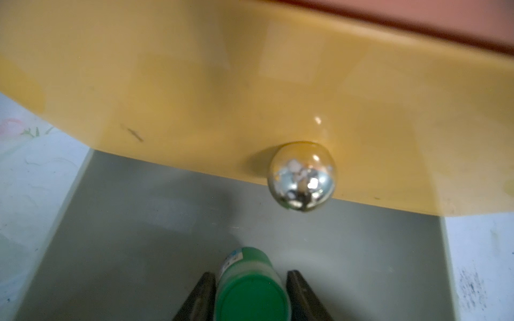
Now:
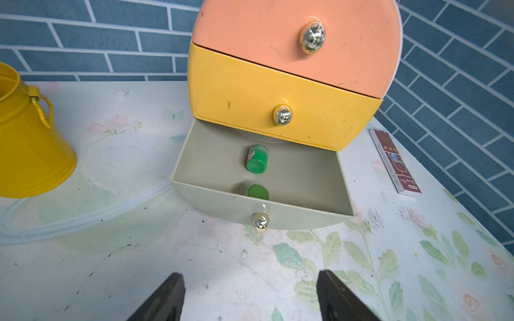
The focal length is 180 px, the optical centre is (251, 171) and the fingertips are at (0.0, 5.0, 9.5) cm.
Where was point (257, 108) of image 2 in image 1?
[223, 150]
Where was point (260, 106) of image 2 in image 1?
[230, 148]
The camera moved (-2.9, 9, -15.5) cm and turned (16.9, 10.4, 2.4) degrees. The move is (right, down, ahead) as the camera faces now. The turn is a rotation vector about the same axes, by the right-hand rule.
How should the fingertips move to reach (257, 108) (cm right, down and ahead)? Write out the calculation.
In image 1: (223, 150)
Lens distortion: small
Without the rotation = (223, 150) rotated by (-16.9, -10.4, -2.4) degrees = (188, 206)
Disparity in y = 206 − 108 = 98 px
Pixels from centre = 206 − 171 = 35 px
Depth = (focal length × move down − pixels from centre × move ahead) / disparity = (180 × 9 − 35 × (-15.5)) / 98 = (1620 − (-542.5)) / 98 = 2162.5 / 98 = 22.1 cm
Right of the camera ≈ 0.8 cm
Down from the camera ≈ -7.2 cm
From the fingertips = (right, down, depth) − fingertips = (0.8, -7.2, 22.1) − (0.0, 5.0, 9.5) = (0.8, -12.2, 12.6) cm
Would closing now pinch that exact spot? no
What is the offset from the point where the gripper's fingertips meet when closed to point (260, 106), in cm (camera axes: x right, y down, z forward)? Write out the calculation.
In image 1: (230, 148)
Lens distortion: small
Without the rotation = (230, 148) rotated by (-16.9, -10.4, -2.4) degrees = (195, 203)
Disparity in y = 203 − 106 = 97 px
Pixels from centre = 203 − 171 = 32 px
Depth = (focal length × move down − pixels from centre × move ahead) / disparity = (180 × 9 − 32 × (-15.5)) / 97 = (1620 − (-496)) / 97 = 2116 / 97 = 21.8 cm
Right of the camera ≈ 1.1 cm
Down from the camera ≈ -7.4 cm
From the fingertips = (right, down, depth) − fingertips = (1.1, -7.4, 21.8) − (0.0, 5.0, 9.5) = (1.1, -12.4, 12.3) cm
Would closing now pinch that exact spot? no
